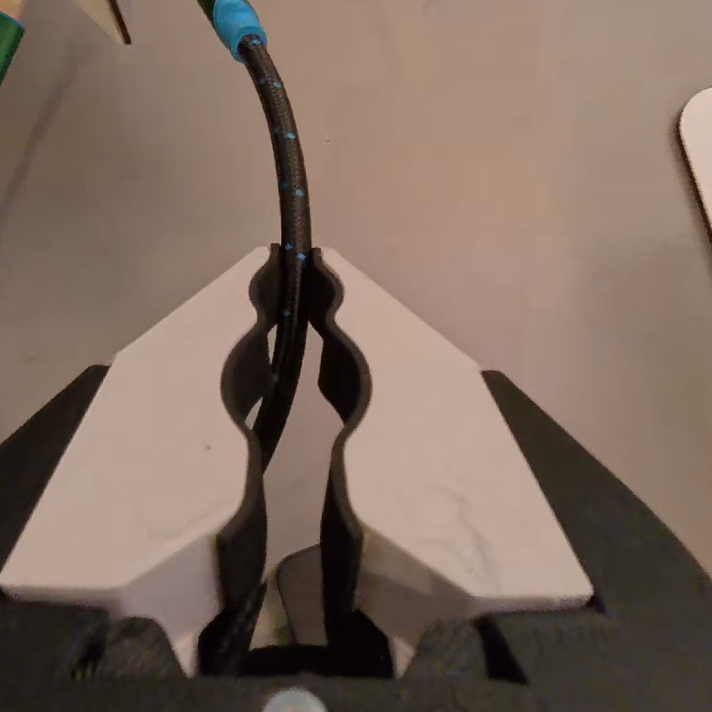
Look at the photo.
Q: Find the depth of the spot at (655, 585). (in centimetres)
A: Approximately 7.1 centimetres.
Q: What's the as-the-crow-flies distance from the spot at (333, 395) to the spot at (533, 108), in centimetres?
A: They're about 24.7 centimetres apart.
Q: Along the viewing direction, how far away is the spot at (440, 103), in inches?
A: The spot at (440, 103) sits about 11.5 inches away.
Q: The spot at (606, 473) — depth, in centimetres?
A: It's 8.3 centimetres away.
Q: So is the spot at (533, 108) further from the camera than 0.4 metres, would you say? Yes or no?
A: no
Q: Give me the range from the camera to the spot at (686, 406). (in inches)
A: The depth is 10.5 inches.
